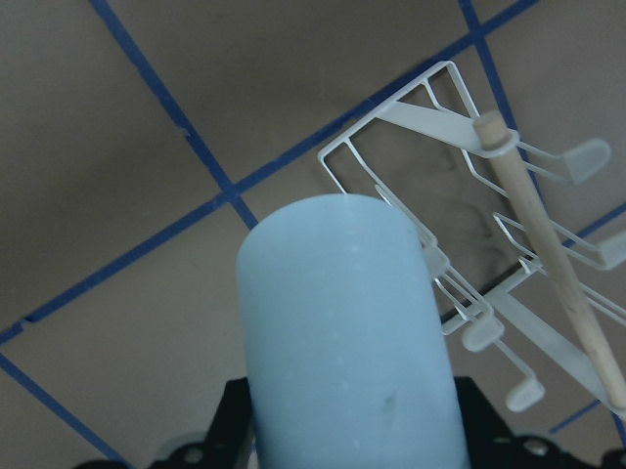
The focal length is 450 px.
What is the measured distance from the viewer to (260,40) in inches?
13.40

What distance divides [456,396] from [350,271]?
0.155 feet

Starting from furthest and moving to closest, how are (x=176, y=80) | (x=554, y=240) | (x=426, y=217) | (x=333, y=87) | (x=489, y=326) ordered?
(x=426, y=217), (x=333, y=87), (x=176, y=80), (x=489, y=326), (x=554, y=240)

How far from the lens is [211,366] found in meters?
0.428

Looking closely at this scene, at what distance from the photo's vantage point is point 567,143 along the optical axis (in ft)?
1.398

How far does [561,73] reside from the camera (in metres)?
0.401

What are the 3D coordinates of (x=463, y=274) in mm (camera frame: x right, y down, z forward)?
(147, 39, 452)

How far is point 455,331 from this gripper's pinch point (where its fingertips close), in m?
0.342

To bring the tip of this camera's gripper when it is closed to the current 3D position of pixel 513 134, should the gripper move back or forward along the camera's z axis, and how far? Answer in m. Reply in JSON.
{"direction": "forward", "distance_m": 0.058}

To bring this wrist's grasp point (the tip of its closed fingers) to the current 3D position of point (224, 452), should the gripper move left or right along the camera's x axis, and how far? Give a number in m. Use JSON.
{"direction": "left", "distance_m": 0.034}

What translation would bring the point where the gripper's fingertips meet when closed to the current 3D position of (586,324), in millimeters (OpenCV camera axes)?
(149, -4, 109)

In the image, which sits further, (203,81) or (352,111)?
(352,111)

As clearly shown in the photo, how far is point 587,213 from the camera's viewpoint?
18.09 inches

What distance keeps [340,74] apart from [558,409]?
0.479 m

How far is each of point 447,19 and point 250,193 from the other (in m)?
0.212

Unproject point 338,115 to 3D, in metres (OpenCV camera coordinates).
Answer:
(0.020, -0.097, 0.372)

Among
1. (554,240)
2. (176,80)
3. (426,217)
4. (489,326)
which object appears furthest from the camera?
(426,217)

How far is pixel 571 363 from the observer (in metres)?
0.350

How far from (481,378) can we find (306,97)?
1.186ft

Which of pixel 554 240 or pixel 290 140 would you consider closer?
pixel 554 240

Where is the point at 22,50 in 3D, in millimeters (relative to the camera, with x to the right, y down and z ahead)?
(-201, -127, 310)

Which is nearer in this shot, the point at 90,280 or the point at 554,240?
the point at 554,240

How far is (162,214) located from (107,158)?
2.32 inches

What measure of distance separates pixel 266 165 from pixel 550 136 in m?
0.263

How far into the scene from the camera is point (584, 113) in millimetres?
419

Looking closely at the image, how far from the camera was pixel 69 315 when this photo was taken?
14.99 inches

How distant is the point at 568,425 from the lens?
1.865ft
